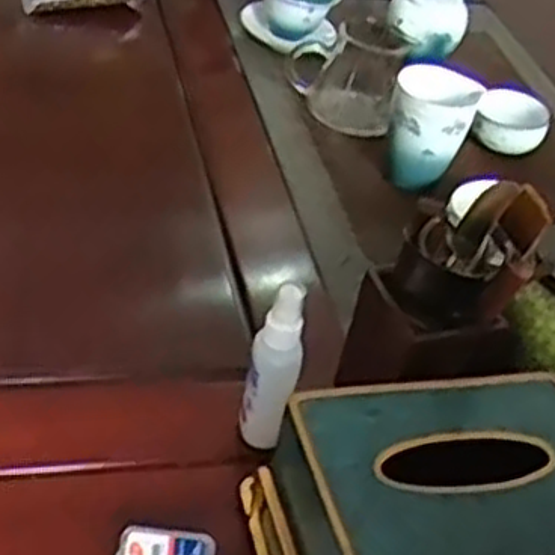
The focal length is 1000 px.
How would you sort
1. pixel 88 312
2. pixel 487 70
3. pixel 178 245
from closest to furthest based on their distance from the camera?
pixel 487 70 < pixel 178 245 < pixel 88 312

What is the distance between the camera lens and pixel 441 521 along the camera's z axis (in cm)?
51.5

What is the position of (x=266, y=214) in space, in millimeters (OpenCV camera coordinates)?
(-16, -86, 1371)

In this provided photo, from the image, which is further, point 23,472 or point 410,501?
point 23,472

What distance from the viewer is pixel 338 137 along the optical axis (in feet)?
3.379

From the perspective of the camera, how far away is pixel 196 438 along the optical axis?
2.235 ft

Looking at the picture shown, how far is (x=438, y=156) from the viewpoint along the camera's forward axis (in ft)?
3.072

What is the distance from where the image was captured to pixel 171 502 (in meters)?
0.617

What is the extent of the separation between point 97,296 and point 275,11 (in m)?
0.896

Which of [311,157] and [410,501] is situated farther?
[311,157]

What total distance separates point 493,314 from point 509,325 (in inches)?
0.46

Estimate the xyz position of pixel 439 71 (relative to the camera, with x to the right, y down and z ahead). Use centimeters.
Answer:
(15.3, -19.4, 93.8)

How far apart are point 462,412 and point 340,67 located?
54.8 cm

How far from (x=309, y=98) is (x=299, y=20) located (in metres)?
0.120

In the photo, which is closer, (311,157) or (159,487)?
(159,487)

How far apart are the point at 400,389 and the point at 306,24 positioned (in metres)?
0.636

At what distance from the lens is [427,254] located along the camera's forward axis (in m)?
0.619

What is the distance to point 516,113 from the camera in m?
1.089

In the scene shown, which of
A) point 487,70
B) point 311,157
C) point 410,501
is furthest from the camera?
point 487,70

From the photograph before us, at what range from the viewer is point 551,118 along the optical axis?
1.081 m

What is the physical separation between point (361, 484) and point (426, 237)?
16.8 centimetres

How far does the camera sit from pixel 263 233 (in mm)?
1383

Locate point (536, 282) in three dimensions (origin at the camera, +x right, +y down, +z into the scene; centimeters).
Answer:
(16.8, 0.3, 65.2)
